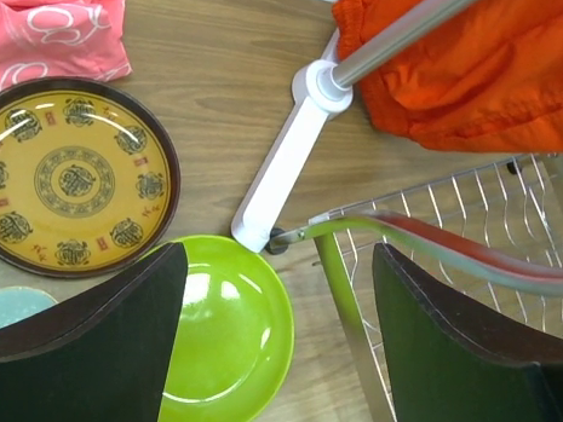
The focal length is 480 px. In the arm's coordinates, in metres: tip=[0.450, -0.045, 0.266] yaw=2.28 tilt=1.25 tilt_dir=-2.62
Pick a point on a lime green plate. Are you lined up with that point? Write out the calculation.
Lime green plate: at (228, 334)
Where the gripper would land if lowered vertically: (125, 311)
Offset right in the image ≈ 0.081 m
Offset up in the image ≈ -0.014 m
Image right, in the arm's axes = (cos(yaw), sin(yaw)) = (cos(2.28), sin(2.28)) = (-0.651, 0.759)
Image up, in the arm's axes = (-sin(yaw), cos(yaw)) = (-0.759, -0.651)
Move = offset right * image right + offset up * image up = 0.081 * (-0.651, 0.759) + (-0.014) * (-0.759, -0.651) = (-0.042, 0.071) m
Target = tip + move = (0.450, -0.045) + (-0.042, 0.071) = (0.408, 0.026) m
Length of the move = sqrt((-0.042)^2 + 0.071^2) = 0.082 m
Lined up (within 0.02 m)? 0.082 >= 0.02, so no
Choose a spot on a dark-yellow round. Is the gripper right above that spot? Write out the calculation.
Dark-yellow round: at (65, 179)
Where the gripper would land if lowered vertically: (125, 311)
Offset right in the image ≈ -0.055 m
Offset up in the image ≈ 0.093 m
Image right, in the arm's axes = (cos(yaw), sin(yaw)) = (cos(2.28), sin(2.28)) = (-0.651, 0.759)
Image up, in the arm's axes = (-sin(yaw), cos(yaw)) = (-0.759, -0.651)
Move = offset right * image right + offset up * image up = -0.055 * (-0.651, 0.759) + 0.093 * (-0.759, -0.651) = (-0.035, -0.102) m
Target = tip + move = (0.450, -0.045) + (-0.035, -0.102) = (0.415, -0.147) m
Length of the move = sqrt((-0.035)^2 + (-0.102)^2) = 0.108 m
Lined up (within 0.02 m)? 0.108 >= 0.02, so no
